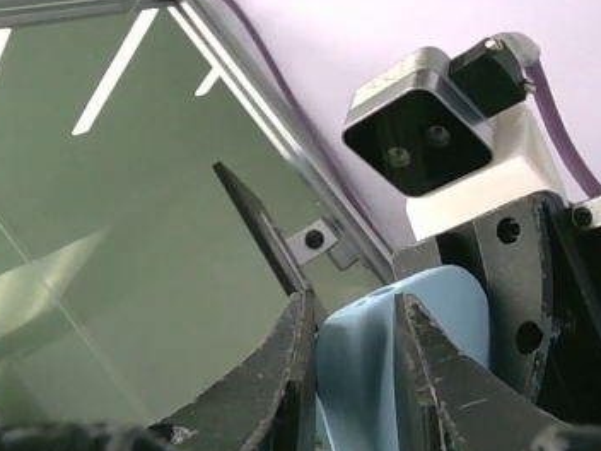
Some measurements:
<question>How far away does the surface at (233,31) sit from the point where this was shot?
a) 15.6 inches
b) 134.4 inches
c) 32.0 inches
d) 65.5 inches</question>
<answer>c</answer>
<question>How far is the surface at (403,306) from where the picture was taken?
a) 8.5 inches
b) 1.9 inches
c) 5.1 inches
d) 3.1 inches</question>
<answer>c</answer>
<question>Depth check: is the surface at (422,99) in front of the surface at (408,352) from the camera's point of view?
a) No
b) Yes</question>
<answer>a</answer>
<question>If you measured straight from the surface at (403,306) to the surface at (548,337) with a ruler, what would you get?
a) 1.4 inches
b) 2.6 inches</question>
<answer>b</answer>
